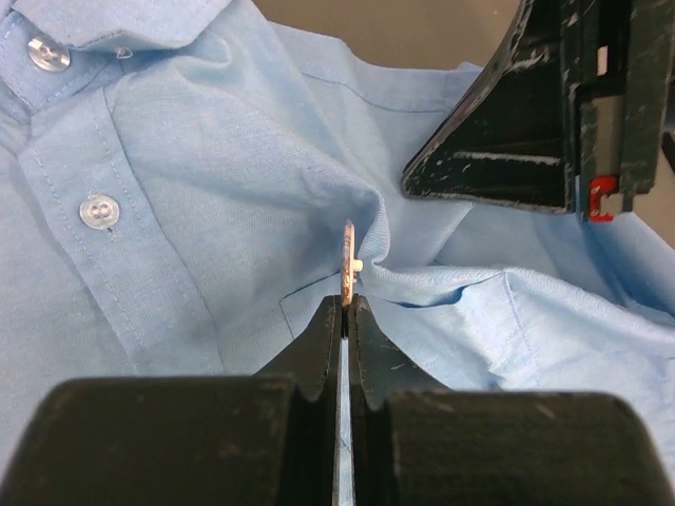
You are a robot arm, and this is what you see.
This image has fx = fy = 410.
Input: How far is point (461, 303) from where the picture was taken? Report lengths in mm. Roughly is fine. Return JSON.
Output: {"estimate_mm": 184}
Input: How far away from the viewer does point (380, 378) sit? Report lengths in mm. Roughly is fine. Return JSON.
Output: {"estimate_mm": 76}
Input: Roughly how much farther back than point (632, 120) is point (355, 181)? Report lengths in mm. Roughly is fine. Return JSON.
Output: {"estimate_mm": 36}
Input: Which of point (437, 475) or point (542, 194) is the shorter distance from the camera? Return JSON.
Output: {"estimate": "point (437, 475)"}
Input: What's the range from the camera to point (425, 363)? Report lengths in mm. Roughly is fine. Return JSON.
Output: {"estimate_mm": 194}
Input: How far would I have to move to get from point (380, 378) to point (425, 363) in a straight line? Report lengths in mm. Roughly is fine. Return JSON.
Output: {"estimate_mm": 126}
Input: Length of the straight line joining point (461, 303) and point (542, 194)? Report lengths in mm. Roughly is fine. Return JSON.
Output: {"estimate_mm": 58}
